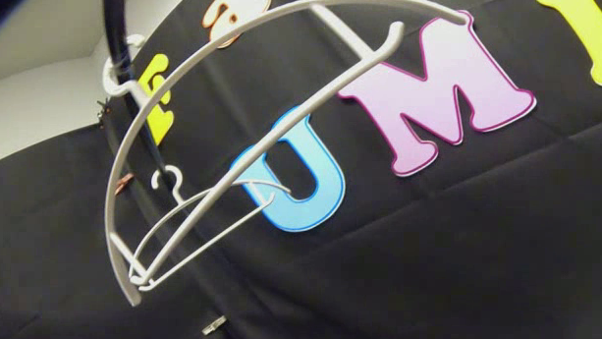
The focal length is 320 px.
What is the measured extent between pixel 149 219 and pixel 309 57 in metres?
0.845

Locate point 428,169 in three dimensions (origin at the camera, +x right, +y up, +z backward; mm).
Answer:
(259, 5, -609)

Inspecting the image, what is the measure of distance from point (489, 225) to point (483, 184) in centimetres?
10.7

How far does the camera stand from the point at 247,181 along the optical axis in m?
0.745

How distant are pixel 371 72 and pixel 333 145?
20.4 centimetres

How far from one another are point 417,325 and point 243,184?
0.657m

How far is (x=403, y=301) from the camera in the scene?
0.706 metres

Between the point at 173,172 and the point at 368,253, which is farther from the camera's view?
the point at 368,253

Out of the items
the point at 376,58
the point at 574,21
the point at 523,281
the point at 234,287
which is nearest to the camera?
the point at 376,58

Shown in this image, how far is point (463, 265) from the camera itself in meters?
0.612

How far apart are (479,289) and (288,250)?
1.717 feet

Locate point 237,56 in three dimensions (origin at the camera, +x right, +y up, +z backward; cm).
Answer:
(-19.4, 35.6, -81.5)

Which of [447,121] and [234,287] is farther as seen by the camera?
[234,287]

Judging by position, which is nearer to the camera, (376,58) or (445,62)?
(376,58)

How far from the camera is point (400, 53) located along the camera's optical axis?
1.949 feet

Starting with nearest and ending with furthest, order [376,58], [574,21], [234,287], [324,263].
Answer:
[376,58] → [574,21] → [324,263] → [234,287]

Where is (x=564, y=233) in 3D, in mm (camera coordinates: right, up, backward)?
(550, -130, -481)

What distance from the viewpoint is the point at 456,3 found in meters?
0.518

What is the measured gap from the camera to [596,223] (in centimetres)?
43.7

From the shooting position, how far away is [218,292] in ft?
3.356

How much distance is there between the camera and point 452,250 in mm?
618

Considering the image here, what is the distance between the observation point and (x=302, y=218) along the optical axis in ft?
2.597

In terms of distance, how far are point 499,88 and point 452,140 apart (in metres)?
0.154
